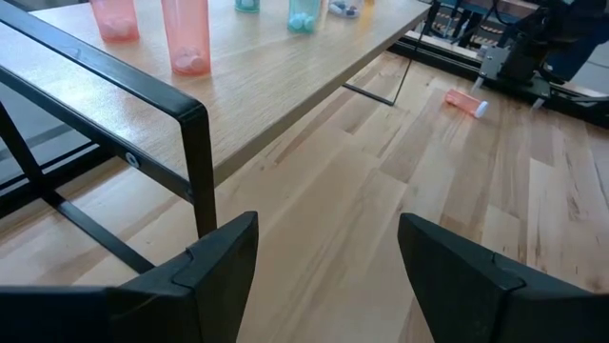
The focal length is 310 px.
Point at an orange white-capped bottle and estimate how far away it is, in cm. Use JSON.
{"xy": [474, 106], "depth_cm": 49.6}
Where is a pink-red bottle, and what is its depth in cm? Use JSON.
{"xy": [185, 27], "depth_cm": 16.7}
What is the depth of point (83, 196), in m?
0.278
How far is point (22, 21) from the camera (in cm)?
12.5
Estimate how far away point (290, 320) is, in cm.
22.7
